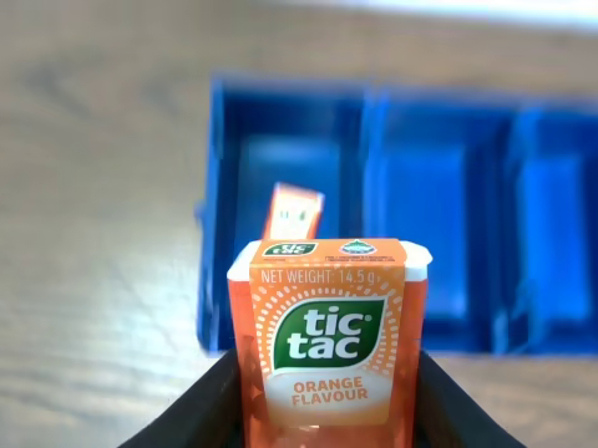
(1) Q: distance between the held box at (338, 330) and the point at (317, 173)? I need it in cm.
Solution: 25.8 centimeters
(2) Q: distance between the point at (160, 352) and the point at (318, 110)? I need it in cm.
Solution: 20.9 centimeters
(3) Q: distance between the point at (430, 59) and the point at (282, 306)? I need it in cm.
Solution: 34.5 centimeters
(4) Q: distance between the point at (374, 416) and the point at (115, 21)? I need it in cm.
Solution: 37.8 centimeters
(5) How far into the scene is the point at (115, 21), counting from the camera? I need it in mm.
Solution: 345 millimeters
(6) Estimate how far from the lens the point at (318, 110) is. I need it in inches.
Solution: 10.5 inches
